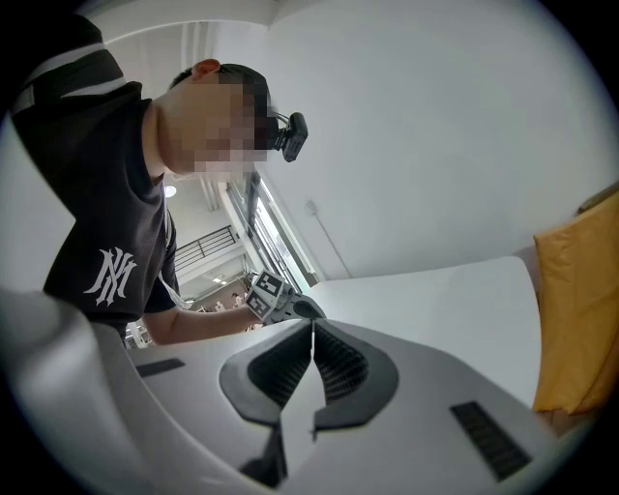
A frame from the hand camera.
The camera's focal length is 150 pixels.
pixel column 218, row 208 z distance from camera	531.0 centimeters
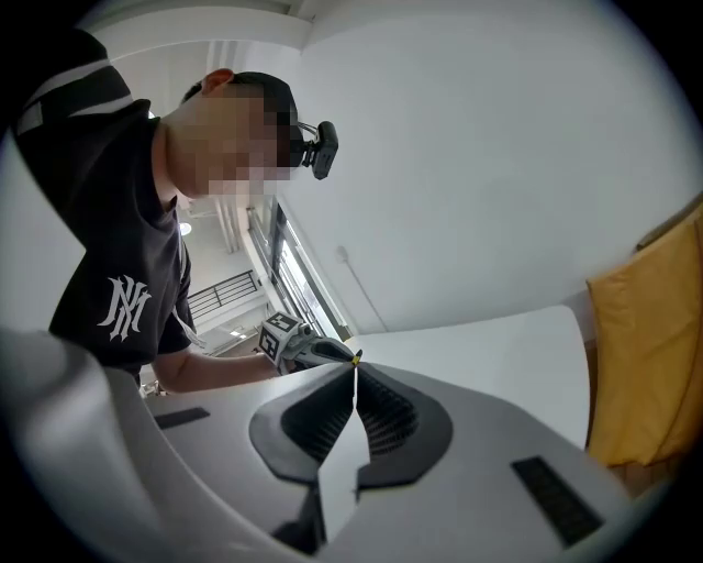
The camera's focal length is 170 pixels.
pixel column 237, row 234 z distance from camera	475.7 centimeters
